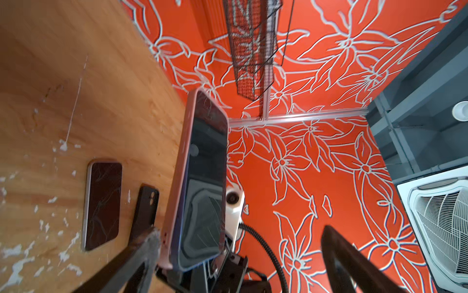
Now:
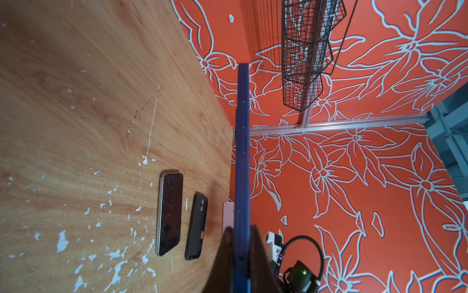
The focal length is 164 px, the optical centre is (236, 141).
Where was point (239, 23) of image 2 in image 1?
[187, 7]
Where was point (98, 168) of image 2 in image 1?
out of view
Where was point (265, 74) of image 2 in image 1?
[221, 64]
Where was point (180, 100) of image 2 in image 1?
[119, 85]
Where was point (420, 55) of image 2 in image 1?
[356, 52]
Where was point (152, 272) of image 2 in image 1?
[76, 269]
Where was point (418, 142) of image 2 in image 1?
[361, 132]
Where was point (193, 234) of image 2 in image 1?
[139, 228]
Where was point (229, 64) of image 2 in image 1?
[183, 52]
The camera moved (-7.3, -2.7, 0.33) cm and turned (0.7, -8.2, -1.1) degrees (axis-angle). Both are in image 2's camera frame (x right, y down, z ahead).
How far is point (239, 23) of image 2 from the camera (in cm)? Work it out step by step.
Same point in image 1: (187, 7)
Lens distortion: small, but non-square pixels can throw off triangulation
Depth by eye ~ 47.1 cm
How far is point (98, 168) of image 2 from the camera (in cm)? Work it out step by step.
Same point in image 1: out of view, so can't triangulate
Depth by eye ~ 22.0 cm
